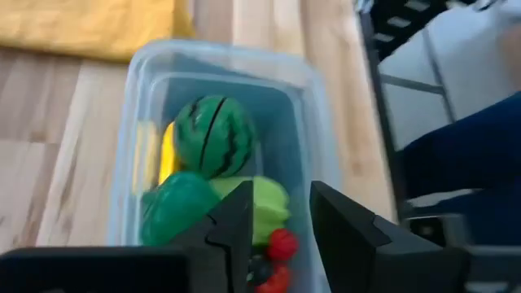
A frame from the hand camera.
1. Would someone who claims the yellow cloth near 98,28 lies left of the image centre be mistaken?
No
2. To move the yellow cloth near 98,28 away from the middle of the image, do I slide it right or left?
Left
